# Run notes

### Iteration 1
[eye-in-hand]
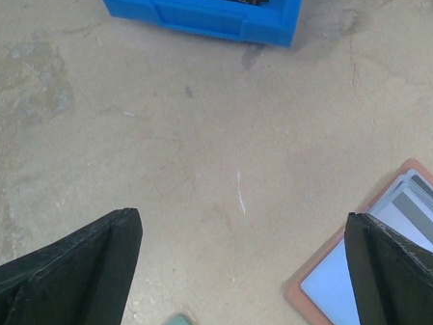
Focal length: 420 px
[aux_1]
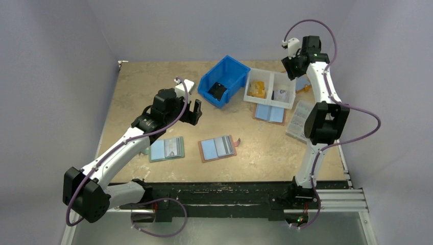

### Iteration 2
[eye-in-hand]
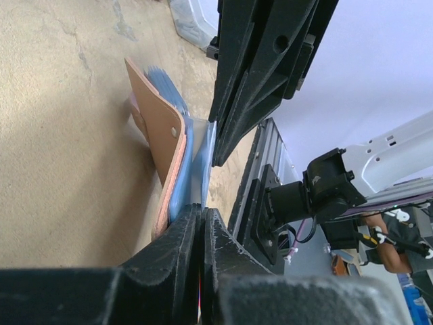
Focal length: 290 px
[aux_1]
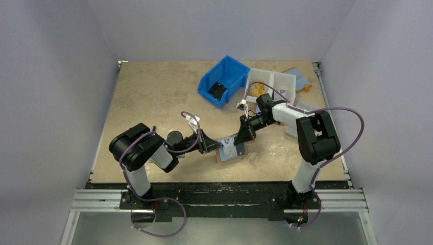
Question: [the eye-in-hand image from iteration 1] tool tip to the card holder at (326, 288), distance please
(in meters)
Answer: 0.197 m

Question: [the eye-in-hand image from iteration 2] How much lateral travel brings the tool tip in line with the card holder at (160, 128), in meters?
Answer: 0.029 m to the left

